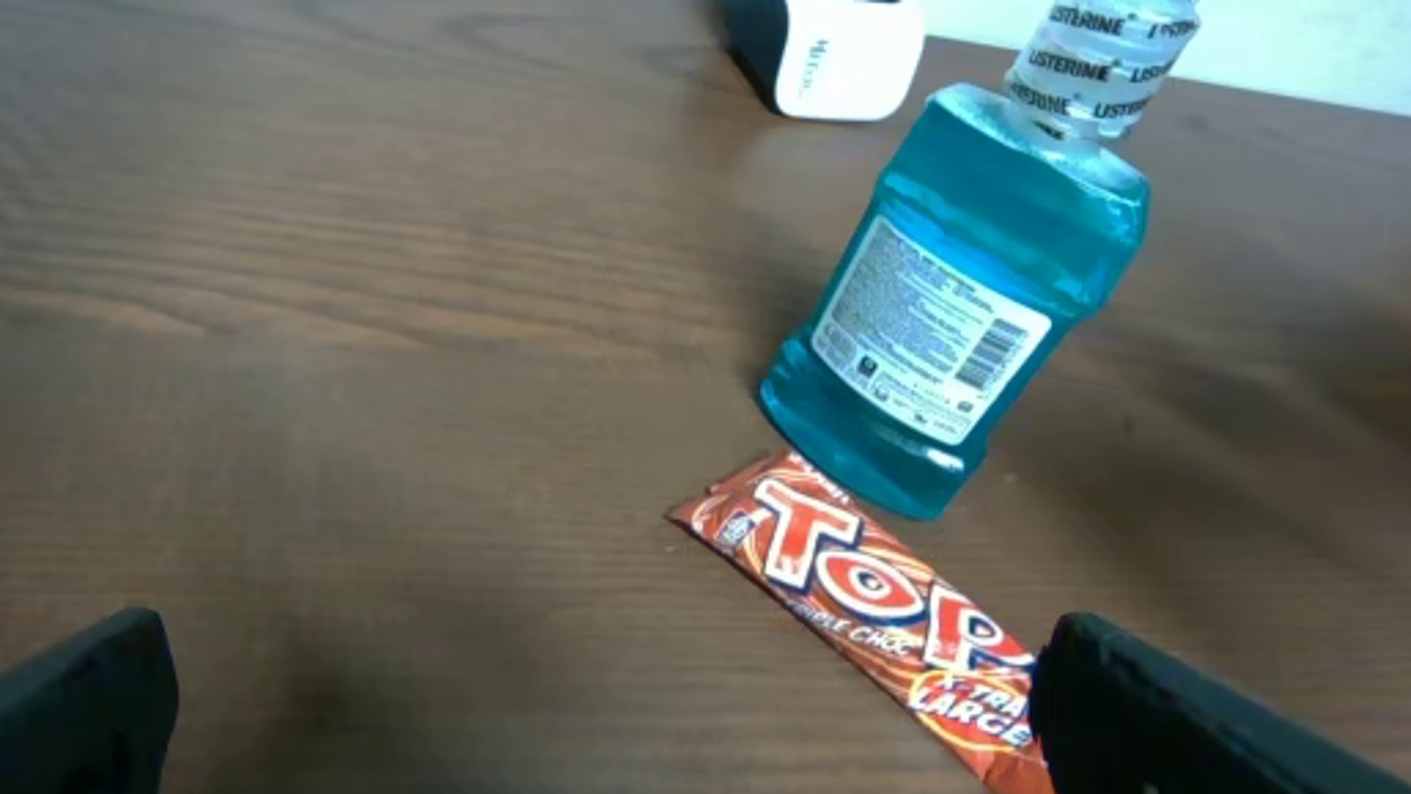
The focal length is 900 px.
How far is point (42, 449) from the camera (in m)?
0.26
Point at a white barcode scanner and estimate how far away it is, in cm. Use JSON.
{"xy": [822, 12], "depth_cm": 46.5}
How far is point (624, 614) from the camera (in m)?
0.26
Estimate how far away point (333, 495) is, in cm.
26.8
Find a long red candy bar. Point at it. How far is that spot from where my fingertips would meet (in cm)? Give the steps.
Where the fingertips would meet: pixel (590, 664), depth ≈ 9.5 cm
Long red candy bar: pixel (778, 520), depth ≈ 28.3 cm
Ahead = object depth − fingertip depth = 28.3 − 9.5 = 18.8 cm
Right of the fingertips ≈ 5.8 cm
Down from the fingertips ≈ 2.1 cm
Total distance = √(ahead² + right² + down²) = √(18.8² + 5.8² + 2.1²) = 19.8 cm
